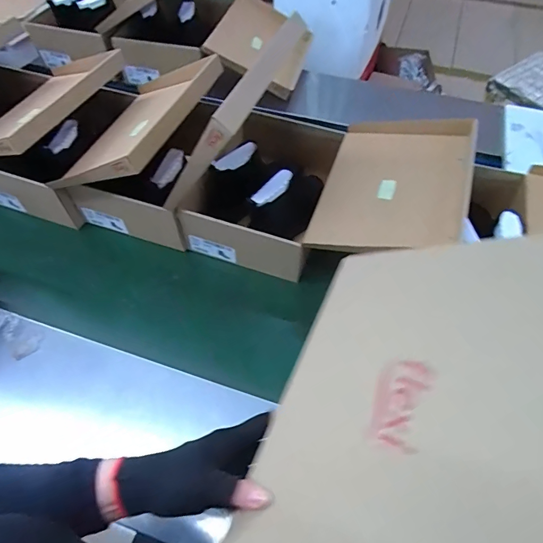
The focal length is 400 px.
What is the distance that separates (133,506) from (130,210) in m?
0.574

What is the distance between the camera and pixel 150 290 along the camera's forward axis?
0.810 metres

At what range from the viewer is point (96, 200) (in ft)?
2.636

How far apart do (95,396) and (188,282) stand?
270mm

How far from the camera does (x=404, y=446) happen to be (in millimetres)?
298

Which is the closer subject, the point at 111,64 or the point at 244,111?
the point at 244,111

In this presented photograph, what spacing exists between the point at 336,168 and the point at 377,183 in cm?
9.5

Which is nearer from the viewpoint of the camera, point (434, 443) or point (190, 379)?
point (434, 443)

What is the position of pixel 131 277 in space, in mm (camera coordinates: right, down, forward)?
(-290, 12, 822)

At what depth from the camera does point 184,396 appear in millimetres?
656

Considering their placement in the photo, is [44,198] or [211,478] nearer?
[211,478]

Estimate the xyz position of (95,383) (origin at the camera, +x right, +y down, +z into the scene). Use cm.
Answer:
(-29.6, 18.9, 66.6)

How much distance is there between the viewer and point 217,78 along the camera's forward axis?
79.4 cm

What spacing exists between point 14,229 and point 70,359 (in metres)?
0.461

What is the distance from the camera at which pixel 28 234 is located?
959mm

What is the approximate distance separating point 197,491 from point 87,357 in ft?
1.373

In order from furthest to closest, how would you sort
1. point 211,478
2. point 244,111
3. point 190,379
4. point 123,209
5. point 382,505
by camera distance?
point 123,209 > point 190,379 > point 244,111 > point 211,478 > point 382,505

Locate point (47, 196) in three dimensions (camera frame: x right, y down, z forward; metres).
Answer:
(-0.481, -0.161, 0.850)

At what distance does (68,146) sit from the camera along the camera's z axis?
2.857 ft

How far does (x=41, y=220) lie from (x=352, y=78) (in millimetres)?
1599

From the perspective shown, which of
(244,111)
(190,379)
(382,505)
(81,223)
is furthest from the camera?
(81,223)

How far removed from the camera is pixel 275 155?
90.1 cm

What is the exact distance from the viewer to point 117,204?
31.24 inches
